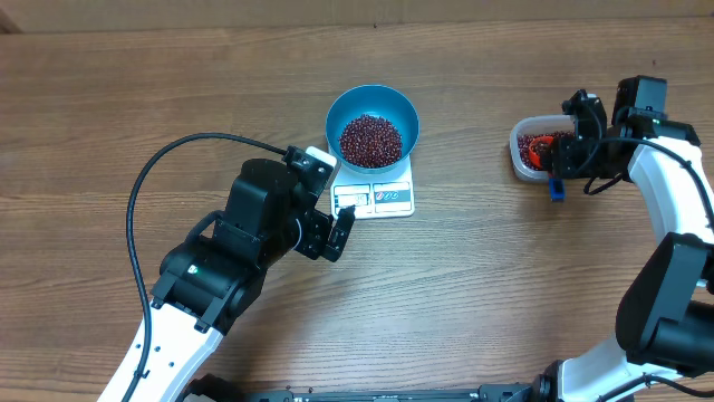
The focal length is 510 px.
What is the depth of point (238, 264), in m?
0.48
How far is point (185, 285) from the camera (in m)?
0.46
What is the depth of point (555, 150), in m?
0.78
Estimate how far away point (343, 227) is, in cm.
62.8
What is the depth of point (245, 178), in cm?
48.2
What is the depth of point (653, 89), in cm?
66.9
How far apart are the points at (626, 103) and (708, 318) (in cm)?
33.5
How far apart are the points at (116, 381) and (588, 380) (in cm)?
51.4
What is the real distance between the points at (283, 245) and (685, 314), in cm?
39.4
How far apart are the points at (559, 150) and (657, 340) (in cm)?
37.5
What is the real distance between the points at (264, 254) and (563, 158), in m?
0.49
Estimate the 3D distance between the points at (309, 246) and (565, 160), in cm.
42.3
